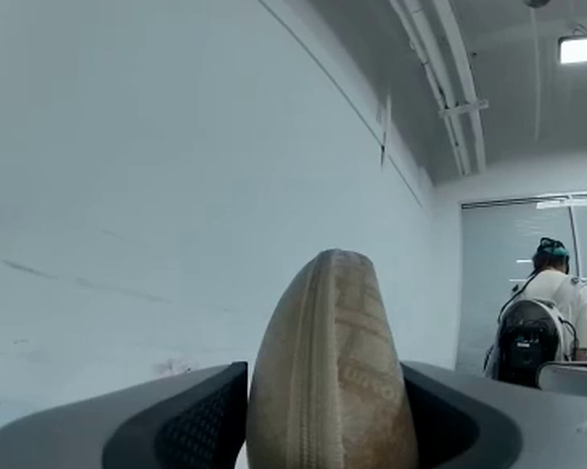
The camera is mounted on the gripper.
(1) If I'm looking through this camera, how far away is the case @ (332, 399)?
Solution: 7.1cm
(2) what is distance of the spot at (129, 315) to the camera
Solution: 42.3cm
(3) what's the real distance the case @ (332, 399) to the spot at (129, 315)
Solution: 50.2cm
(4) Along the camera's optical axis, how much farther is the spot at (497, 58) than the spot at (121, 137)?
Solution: 121.8cm
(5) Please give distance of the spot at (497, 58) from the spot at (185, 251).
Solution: 308.0cm
